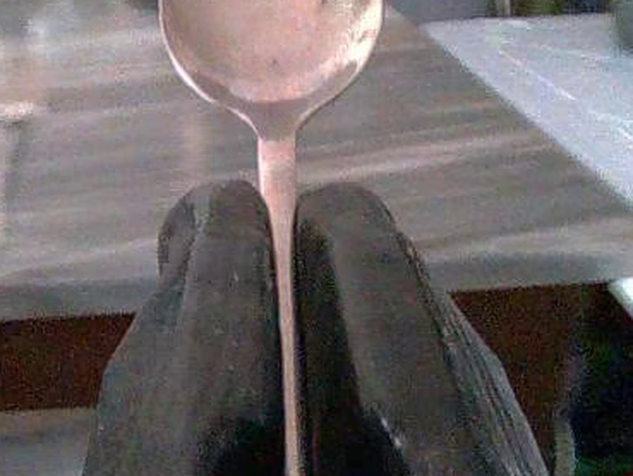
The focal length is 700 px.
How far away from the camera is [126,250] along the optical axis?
267 mm

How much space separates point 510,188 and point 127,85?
0.25 m

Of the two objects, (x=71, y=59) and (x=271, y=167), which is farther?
(x=71, y=59)

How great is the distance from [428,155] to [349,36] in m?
0.23

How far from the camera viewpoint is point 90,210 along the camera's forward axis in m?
0.29

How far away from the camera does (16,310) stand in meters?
0.24

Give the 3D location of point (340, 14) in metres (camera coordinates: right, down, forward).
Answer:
(0.004, -0.040, 0.123)

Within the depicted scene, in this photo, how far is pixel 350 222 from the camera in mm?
86

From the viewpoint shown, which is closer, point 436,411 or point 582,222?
point 436,411

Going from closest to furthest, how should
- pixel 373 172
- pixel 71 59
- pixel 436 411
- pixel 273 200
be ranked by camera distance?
pixel 436 411, pixel 273 200, pixel 373 172, pixel 71 59

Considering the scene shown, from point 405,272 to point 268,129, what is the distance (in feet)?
0.18

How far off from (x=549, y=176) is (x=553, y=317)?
79mm

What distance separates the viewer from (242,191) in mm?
104

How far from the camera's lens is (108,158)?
34.1 cm

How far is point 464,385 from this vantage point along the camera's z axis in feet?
0.21

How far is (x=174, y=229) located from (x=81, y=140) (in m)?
0.29

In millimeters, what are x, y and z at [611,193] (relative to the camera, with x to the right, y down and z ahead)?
(127, -20, 322)

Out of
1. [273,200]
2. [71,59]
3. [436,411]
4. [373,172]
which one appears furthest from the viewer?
[71,59]

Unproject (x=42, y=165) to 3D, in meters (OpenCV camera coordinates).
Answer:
(-0.136, -0.036, 0.330)

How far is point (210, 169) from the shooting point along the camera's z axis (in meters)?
0.33

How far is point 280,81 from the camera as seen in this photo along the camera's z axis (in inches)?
4.76

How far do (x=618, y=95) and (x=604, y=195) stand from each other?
0.506 feet

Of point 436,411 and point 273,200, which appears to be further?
point 273,200
